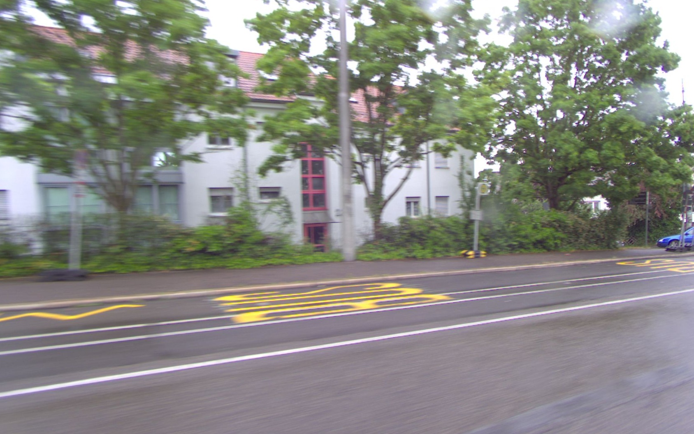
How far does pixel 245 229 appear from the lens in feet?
36.6

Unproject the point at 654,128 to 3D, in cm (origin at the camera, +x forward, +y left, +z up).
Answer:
(1890, -1478, 410)

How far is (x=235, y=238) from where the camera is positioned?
11.3 metres

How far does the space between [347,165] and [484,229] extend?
20.3ft

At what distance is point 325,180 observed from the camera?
64.8 feet

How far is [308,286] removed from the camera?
8867mm

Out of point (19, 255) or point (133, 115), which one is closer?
point (19, 255)

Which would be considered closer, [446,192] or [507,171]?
[507,171]

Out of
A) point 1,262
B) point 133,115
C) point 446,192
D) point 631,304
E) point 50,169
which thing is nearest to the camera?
point 631,304

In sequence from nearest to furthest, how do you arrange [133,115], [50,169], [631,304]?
[631,304], [133,115], [50,169]

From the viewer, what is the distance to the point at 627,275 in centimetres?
1035

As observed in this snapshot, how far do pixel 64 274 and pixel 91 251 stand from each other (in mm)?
1126

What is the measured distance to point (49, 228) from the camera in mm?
9265

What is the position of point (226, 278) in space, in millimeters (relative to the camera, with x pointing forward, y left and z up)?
(8748, 2575, -1274)

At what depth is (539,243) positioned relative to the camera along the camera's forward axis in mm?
16268

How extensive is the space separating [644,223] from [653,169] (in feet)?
58.2

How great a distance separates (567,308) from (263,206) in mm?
13405

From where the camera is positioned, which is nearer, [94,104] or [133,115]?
[94,104]

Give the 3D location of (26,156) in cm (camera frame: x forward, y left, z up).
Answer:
(1188, 902, 163)

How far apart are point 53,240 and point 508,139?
1952cm

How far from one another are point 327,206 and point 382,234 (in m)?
6.17

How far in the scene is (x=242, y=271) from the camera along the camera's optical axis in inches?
386

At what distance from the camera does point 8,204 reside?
1452 cm
